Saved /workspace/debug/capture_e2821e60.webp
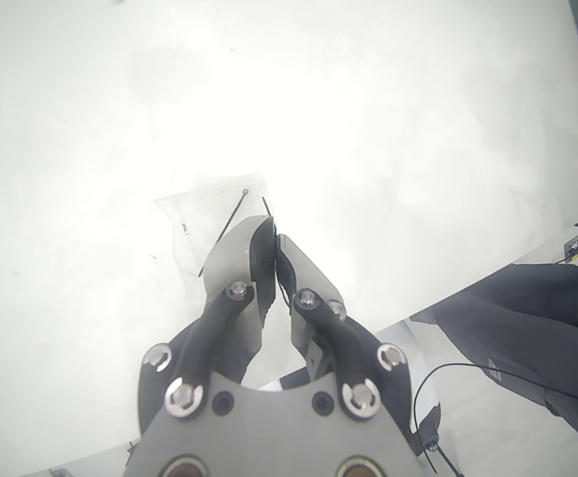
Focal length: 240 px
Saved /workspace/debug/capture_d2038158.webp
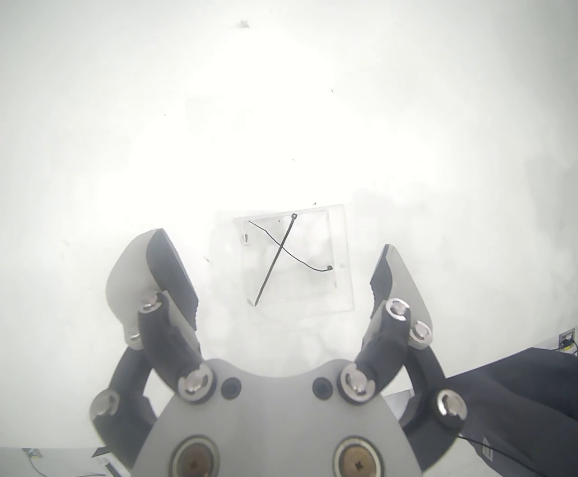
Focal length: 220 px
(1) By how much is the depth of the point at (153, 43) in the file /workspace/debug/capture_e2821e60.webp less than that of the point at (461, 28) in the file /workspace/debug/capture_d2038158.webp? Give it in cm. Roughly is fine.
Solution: 30
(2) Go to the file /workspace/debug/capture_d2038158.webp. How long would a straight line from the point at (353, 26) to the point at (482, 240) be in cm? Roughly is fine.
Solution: 61
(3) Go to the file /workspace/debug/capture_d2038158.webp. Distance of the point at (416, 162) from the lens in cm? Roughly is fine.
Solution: 49
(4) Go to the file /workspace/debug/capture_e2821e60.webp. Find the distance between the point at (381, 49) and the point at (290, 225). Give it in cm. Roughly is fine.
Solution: 20
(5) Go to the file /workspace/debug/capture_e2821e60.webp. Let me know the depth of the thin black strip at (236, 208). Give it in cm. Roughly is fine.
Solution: 24
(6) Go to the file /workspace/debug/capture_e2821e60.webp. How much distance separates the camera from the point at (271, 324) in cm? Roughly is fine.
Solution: 27
